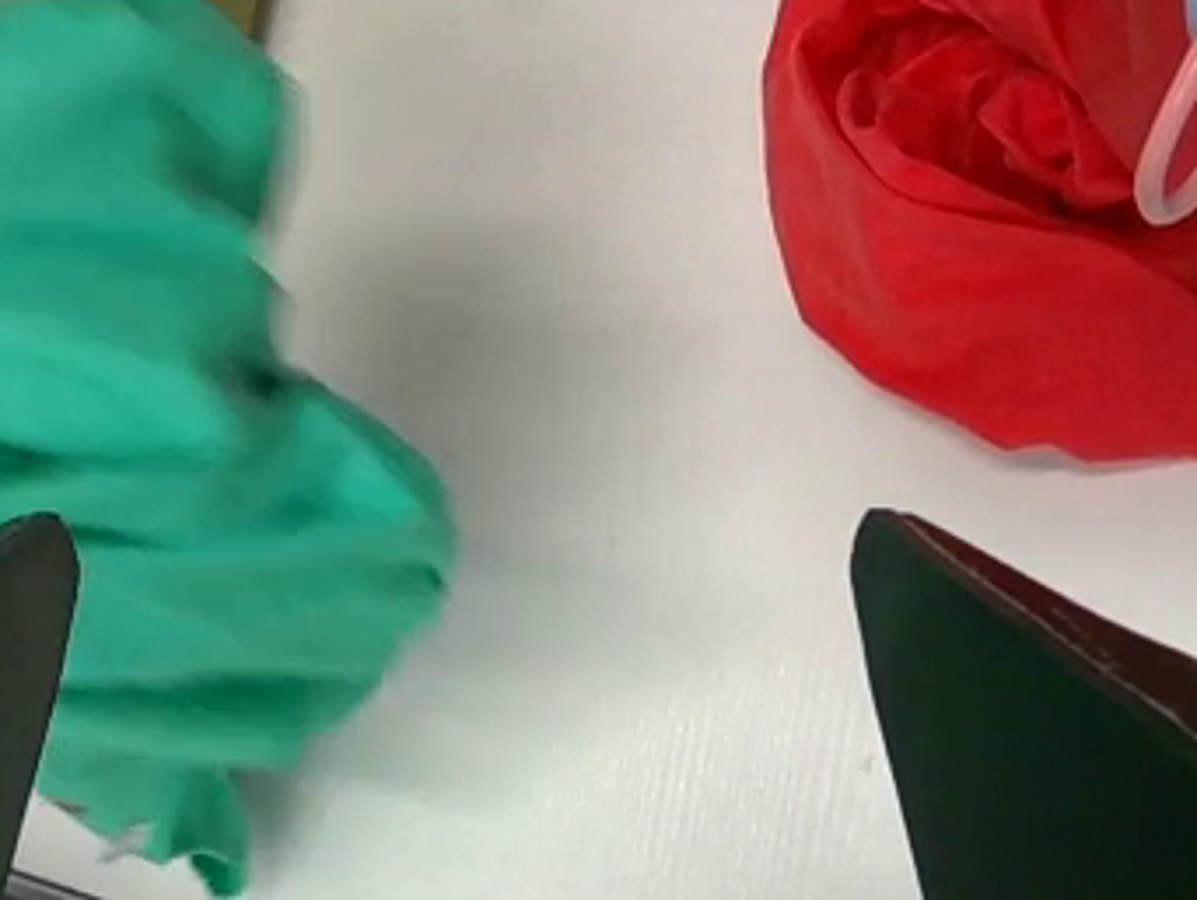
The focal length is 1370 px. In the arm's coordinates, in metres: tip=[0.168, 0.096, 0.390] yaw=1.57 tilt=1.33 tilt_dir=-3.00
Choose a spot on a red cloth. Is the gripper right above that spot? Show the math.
Red cloth: pixel (967, 68)
Spot straight below the gripper: (1041, 832)
Offset right in the image ~ 0.027 m, ignoring height (the point only appears left of the landing spot because of the viewpoint)
Offset up in the image ~ 0.261 m
Image right, in the arm's axes = (cos(yaw), sin(yaw)) = (cos(1.57), sin(1.57)) = (0.001, 1.000)
Image up, in the arm's axes = (-sin(yaw), cos(yaw)) = (-1.000, 0.001)
Move = offset right * image right + offset up * image up = 0.027 * (0.001, 1.000) + 0.261 * (-1.000, 0.001) = (-0.261, 0.027) m
Goal = tip + move = (0.168, 0.096) + (-0.261, 0.027) = (-0.093, 0.123) m
Distance to move = sqrt((-0.261)**2 + 0.027**2) = 0.262 m
Lined up (within 0.02 m)? 0.262 >= 0.02, so no
